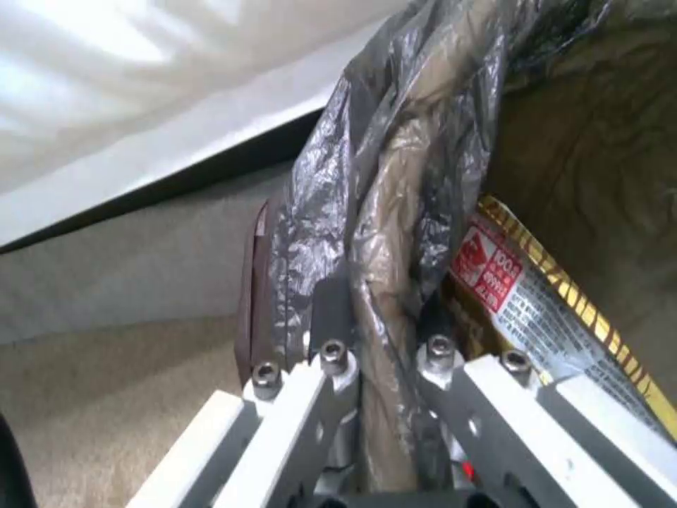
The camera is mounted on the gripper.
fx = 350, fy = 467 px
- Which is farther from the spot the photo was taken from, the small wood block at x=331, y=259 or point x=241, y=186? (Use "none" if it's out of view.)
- none
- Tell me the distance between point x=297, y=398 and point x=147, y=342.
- 516 millimeters
